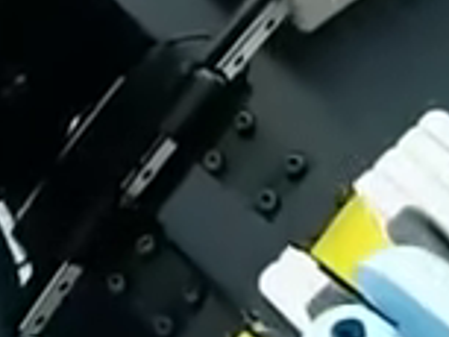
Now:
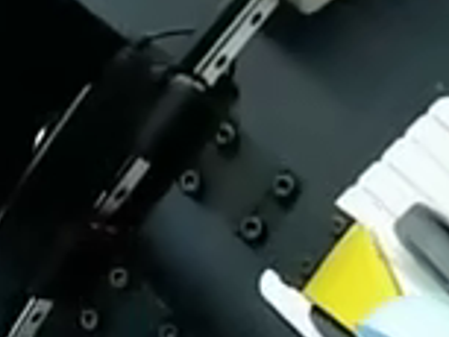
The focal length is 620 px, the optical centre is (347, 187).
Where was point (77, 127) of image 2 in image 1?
[109, 115]
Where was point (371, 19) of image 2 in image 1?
[366, 36]
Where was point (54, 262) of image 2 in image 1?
[86, 229]
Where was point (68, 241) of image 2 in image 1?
[97, 215]
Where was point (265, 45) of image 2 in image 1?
[270, 58]
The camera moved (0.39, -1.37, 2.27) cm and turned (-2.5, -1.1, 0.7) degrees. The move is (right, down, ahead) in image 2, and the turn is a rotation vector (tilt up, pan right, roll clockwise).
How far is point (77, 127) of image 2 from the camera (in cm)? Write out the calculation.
Same point in image 1: (109, 115)
Lens distortion: too large to triangulate
Depth ≈ 15.0 cm
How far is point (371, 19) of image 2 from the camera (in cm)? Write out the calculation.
Same point in image 1: (366, 36)
Lens distortion: too large to triangulate
Depth ≈ 39.9 cm
